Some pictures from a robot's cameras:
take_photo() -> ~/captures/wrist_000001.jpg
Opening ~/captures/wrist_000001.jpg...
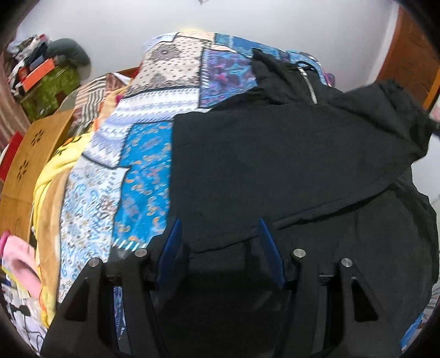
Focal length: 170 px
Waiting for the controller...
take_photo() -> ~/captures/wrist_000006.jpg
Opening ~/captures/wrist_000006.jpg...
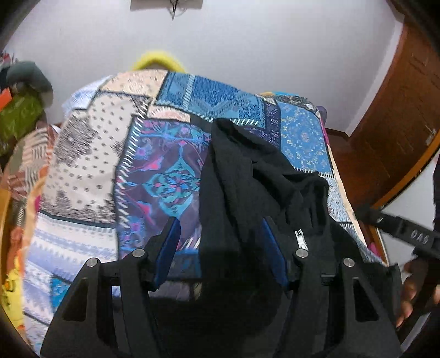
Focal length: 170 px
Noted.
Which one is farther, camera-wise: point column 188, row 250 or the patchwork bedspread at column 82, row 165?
the patchwork bedspread at column 82, row 165
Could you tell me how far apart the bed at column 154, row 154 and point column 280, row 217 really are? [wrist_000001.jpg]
22.4 cm
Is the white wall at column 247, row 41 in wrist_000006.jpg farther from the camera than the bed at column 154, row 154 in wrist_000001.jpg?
yes
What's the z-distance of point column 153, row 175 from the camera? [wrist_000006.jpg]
22.7 cm
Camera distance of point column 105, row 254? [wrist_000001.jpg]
17.9 cm
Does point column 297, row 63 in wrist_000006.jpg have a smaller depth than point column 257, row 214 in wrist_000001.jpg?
no
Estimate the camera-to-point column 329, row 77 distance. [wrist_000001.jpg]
103.0 cm
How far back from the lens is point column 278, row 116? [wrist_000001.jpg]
25.5 cm
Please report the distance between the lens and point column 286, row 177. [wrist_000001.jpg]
20.1 cm
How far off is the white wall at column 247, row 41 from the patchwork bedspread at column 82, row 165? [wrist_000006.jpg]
107.6 cm
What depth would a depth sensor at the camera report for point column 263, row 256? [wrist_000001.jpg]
15.3 cm
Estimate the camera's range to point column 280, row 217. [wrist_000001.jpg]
17.2 cm
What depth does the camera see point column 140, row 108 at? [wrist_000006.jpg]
26.8 cm
